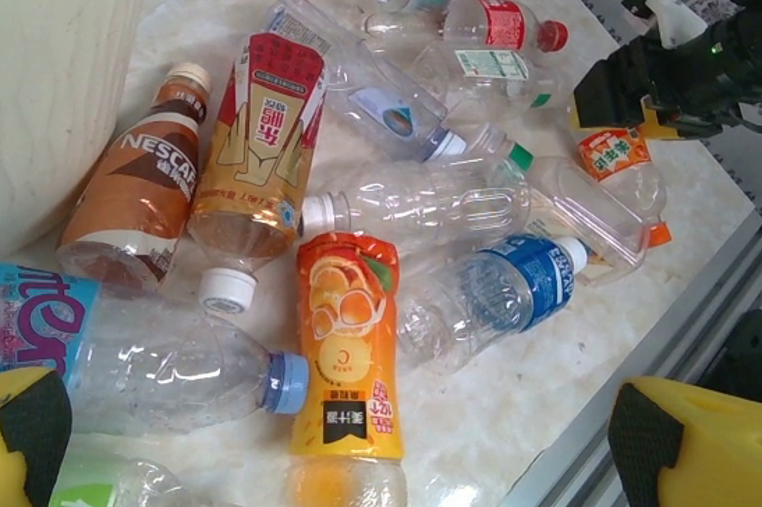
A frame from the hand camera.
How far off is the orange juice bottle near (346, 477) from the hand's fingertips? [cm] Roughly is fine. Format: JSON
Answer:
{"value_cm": 20}
